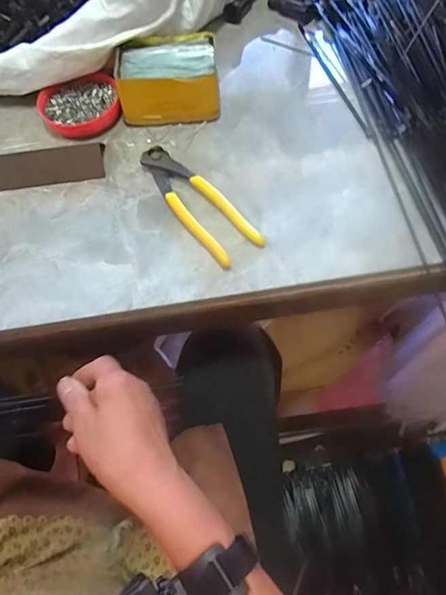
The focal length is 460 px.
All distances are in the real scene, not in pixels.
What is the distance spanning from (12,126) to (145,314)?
305 millimetres

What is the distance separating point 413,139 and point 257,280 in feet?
0.769

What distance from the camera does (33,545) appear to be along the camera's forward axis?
516 mm

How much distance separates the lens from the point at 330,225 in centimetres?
44.7

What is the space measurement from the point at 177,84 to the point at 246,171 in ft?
0.381

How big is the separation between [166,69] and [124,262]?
8.95 inches

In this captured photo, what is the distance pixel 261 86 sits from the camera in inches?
21.86

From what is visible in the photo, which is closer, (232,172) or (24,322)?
(24,322)

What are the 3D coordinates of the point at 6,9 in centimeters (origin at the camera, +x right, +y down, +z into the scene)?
(-26.7, -35.5, 57.2)

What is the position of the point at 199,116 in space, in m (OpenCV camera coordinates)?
(-0.026, -0.202, 0.517)

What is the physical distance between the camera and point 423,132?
48.0cm

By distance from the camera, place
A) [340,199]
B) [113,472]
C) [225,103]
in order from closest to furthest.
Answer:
1. [113,472]
2. [340,199]
3. [225,103]

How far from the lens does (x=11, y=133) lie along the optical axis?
1.781ft

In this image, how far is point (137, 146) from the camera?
20.05 inches

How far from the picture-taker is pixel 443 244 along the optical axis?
42.8cm

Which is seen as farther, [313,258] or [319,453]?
[319,453]

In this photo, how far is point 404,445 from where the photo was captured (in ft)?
3.381

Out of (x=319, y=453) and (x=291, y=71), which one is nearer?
(x=291, y=71)

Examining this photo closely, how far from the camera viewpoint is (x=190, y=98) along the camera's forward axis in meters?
0.500

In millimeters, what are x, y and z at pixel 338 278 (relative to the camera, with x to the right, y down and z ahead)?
(104, -18, 420)

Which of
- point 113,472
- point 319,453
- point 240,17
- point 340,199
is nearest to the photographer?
point 113,472

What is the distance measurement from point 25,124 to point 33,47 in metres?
0.083

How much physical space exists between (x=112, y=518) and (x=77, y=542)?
0.068 m
